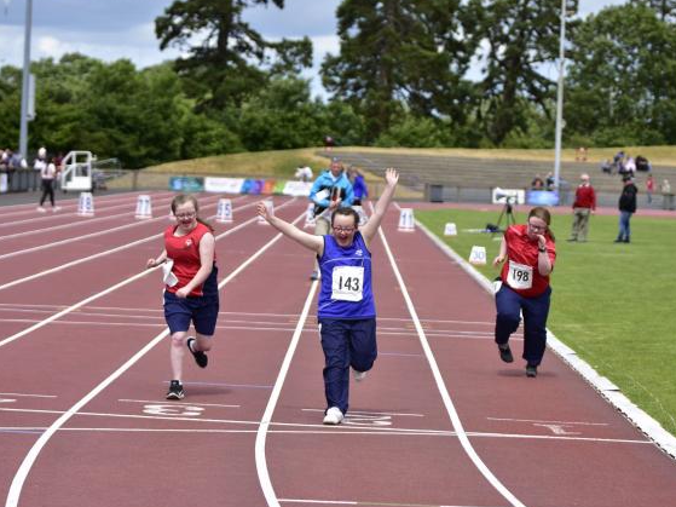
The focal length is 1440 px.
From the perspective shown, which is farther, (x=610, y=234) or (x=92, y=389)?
(x=610, y=234)

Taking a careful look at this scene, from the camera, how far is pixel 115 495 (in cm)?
796

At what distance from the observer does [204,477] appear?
8.58 m

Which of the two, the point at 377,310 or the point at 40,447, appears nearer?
the point at 40,447

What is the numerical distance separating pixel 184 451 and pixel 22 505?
1866 mm

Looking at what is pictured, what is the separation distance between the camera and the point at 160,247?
101 feet

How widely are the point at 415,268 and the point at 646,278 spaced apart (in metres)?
4.46

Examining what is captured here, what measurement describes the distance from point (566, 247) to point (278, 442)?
26352 millimetres

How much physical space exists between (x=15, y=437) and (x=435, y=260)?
21.0 metres

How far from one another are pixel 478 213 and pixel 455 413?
47407 mm

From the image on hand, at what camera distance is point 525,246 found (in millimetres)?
13462

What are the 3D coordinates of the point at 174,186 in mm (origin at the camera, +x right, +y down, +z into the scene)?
(-8629, -3516, 75876)

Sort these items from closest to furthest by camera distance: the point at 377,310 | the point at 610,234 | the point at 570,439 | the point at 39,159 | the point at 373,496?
the point at 373,496 → the point at 570,439 → the point at 377,310 → the point at 610,234 → the point at 39,159

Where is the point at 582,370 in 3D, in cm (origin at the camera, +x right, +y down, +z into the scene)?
(237, 114, 1394)

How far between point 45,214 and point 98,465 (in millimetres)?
34088

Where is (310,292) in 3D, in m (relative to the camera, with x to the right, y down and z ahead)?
(-0.42, 0.59, 21.83)

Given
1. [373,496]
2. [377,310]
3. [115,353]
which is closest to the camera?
[373,496]

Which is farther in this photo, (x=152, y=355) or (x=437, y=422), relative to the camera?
(x=152, y=355)

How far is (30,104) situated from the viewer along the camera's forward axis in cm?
6078

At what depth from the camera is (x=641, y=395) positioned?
12.5 metres

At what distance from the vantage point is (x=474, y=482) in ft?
28.7

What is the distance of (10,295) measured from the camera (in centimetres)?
1933

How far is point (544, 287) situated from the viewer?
1366 cm
